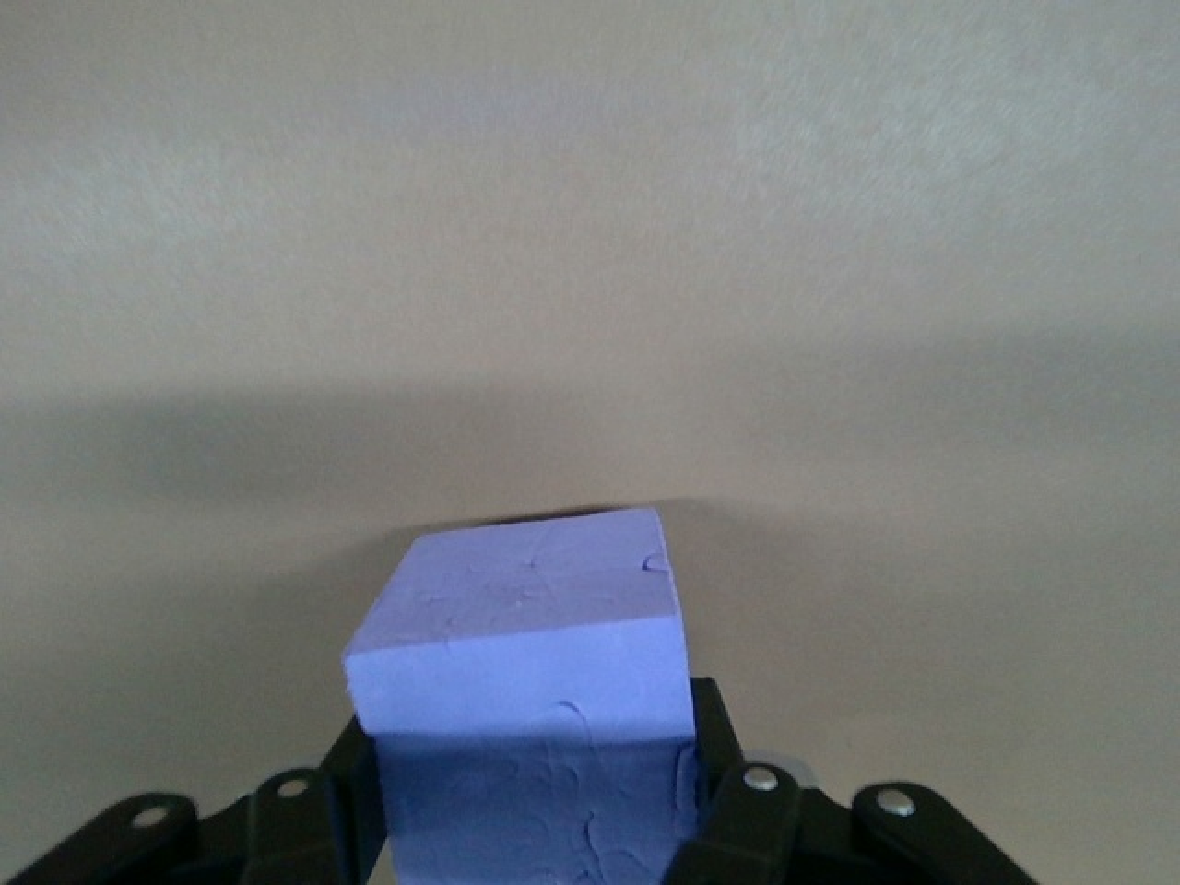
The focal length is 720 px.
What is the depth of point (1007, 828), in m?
0.219
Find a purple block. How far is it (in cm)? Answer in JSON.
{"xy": [519, 662], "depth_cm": 11.7}
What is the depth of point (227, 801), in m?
0.215
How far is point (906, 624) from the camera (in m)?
0.205
